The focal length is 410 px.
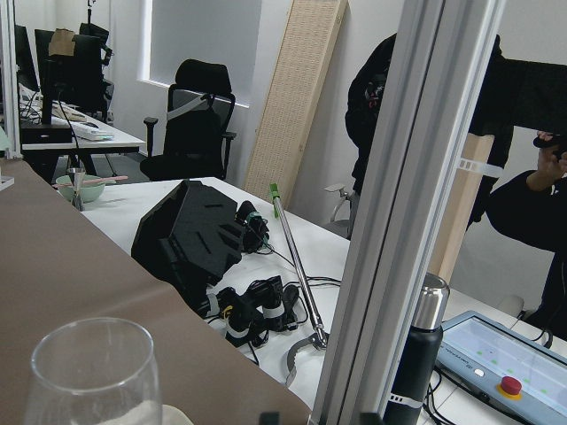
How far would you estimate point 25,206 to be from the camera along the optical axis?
88.1cm

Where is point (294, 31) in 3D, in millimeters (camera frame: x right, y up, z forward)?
(62, 1119, 2546)

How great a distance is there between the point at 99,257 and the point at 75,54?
154.5 cm

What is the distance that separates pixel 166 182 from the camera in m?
1.518

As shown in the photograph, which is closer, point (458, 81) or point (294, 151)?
point (458, 81)

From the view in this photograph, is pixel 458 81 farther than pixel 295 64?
No

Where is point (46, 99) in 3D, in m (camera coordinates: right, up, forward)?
(-1.123, 0.527, 1.928)

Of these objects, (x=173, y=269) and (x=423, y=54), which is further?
(x=173, y=269)

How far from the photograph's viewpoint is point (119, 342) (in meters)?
0.258

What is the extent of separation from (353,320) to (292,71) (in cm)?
241.2

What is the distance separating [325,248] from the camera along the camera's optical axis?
1.211 meters

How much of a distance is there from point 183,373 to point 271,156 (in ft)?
7.671

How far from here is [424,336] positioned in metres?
0.517

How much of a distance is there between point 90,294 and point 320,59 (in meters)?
2.154

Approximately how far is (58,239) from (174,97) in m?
2.638

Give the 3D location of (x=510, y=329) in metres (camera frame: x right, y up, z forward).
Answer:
(0.491, -0.258, 0.888)

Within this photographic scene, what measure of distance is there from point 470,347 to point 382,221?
599mm

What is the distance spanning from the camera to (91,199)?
4.015 ft

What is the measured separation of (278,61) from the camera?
2648 millimetres

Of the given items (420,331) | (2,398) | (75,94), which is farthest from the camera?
(75,94)

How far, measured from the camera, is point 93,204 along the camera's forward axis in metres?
1.213

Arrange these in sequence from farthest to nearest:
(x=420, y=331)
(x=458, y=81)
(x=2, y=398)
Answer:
(x=420, y=331), (x=2, y=398), (x=458, y=81)

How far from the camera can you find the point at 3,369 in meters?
0.463
